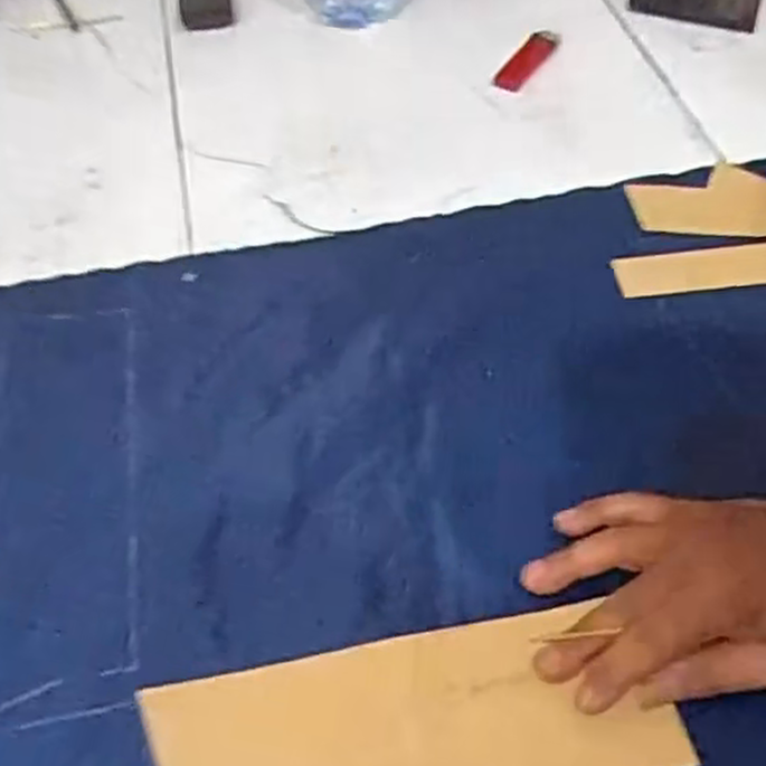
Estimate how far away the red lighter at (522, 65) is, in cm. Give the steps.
Opposite edges: (552, 32), (499, 90)
Real size ≈ 6.6 cm
Size in the image = sqrt((552 - 499)^2 + (90 - 32)^2) = 79 px
Focal length ≈ 870 px
Depth = focal length * real size / size in the image = 870 * 6.6 / 79 = 72.7 cm
